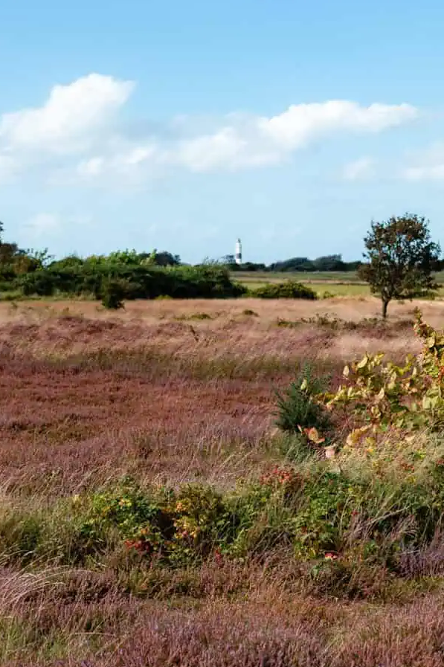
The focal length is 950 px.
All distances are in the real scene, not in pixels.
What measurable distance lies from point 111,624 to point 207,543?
2.03 metres

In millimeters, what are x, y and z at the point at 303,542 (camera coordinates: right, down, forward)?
(671, 1692, 7711)

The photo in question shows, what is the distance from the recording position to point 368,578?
23.7ft

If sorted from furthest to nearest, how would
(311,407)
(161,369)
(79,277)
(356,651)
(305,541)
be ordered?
(79,277) > (161,369) > (311,407) > (305,541) > (356,651)

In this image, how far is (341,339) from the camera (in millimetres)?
31728

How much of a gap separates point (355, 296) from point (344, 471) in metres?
60.3

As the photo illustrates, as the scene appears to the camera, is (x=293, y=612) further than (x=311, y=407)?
No

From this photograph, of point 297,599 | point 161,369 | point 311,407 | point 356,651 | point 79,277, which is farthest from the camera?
point 79,277

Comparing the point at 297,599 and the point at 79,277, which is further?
the point at 79,277

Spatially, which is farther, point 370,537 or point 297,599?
point 370,537

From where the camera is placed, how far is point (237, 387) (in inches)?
829

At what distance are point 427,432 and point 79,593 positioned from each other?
478 centimetres

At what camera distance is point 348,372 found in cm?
1127

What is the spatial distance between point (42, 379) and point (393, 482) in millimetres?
14969

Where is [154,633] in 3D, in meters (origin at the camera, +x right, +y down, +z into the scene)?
(-0.38, 1.73, 5.59)

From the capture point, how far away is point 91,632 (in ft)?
19.3

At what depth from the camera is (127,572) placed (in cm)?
730

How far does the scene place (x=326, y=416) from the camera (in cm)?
1420

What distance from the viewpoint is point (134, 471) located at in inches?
443

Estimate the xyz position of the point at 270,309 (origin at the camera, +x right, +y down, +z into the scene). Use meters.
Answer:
(2.66, -1.26, 51.10)

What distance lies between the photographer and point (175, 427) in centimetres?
1513

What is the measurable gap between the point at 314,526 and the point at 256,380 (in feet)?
48.4

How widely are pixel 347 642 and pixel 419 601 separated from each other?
117 centimetres
